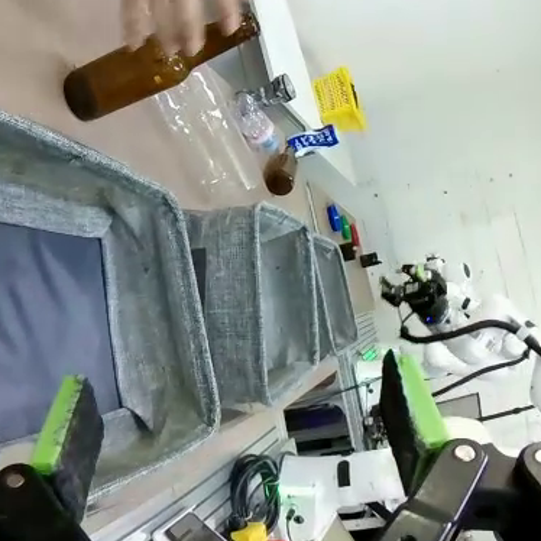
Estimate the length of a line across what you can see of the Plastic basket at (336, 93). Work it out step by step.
Physical span ≈ 28.1 cm
Edges: (328, 74), (347, 131)
Span in the image = √((347 − 328)² + (131 − 74)²) = 60 px
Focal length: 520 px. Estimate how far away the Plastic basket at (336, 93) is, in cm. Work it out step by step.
Distance from the camera = focal length × physical span / span in the image = 520 × 28.1 / 60 = 243.5 cm
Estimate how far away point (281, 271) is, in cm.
78.9
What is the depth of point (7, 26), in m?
0.413
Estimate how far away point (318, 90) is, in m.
2.377
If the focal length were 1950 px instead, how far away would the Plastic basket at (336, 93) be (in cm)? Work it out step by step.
Distance from the camera = focal length × physical span / span in the image = 1950 × 28.1 / 60 = 913.2 cm
